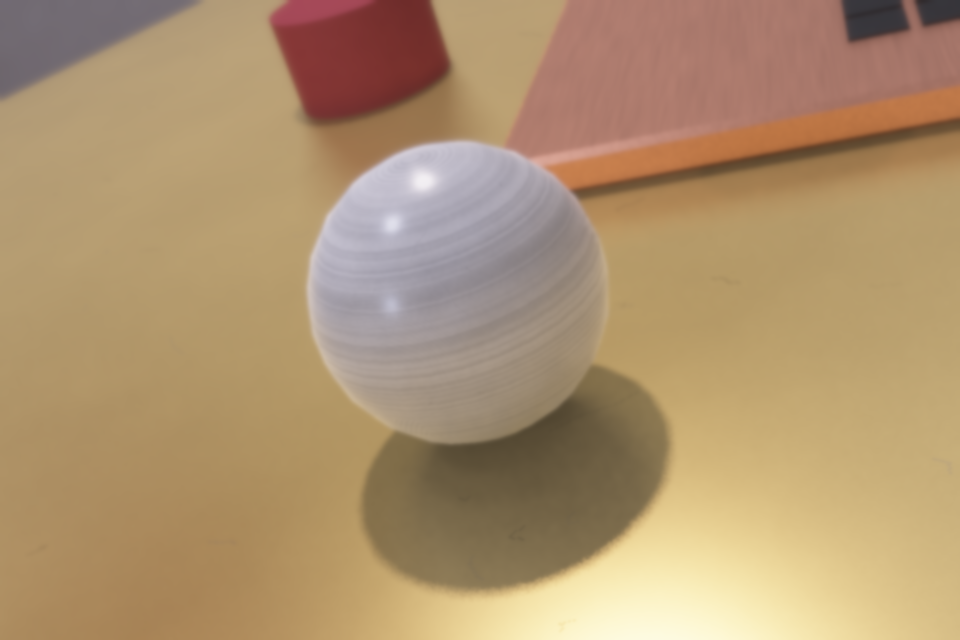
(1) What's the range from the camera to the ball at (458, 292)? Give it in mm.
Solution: 198 millimetres
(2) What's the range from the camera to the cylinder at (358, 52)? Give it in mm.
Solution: 422 millimetres
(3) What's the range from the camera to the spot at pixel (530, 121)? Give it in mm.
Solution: 341 millimetres
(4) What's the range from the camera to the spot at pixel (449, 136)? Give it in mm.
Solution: 386 millimetres
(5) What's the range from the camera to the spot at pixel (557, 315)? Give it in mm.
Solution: 204 millimetres
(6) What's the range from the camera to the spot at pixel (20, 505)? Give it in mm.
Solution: 264 millimetres
